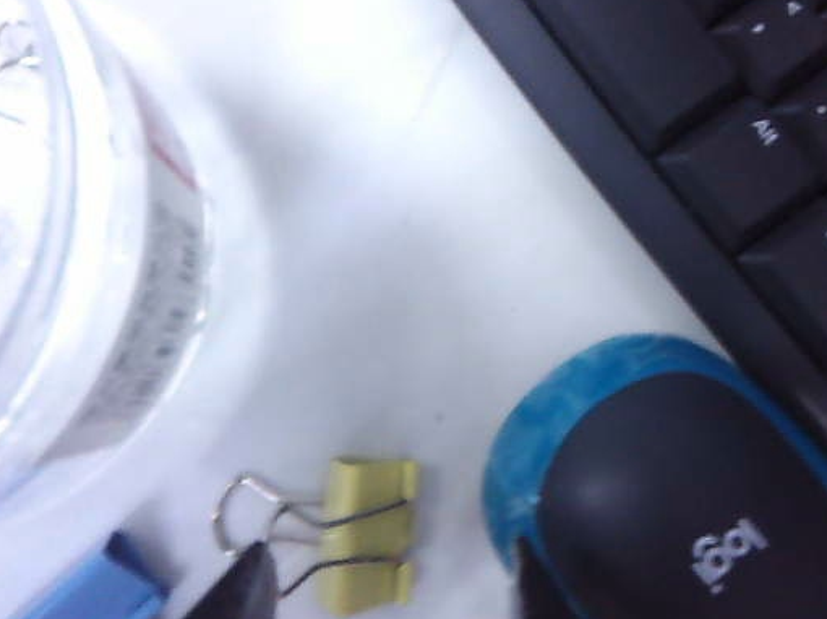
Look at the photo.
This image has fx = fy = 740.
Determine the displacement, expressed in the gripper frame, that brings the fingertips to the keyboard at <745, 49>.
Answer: Right 6.0 cm, up 4.3 cm and forward 8.0 cm
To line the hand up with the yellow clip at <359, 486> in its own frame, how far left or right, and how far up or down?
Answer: Left 1.2 cm and down 2.4 cm
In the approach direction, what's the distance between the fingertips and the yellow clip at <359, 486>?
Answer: 3.1 cm
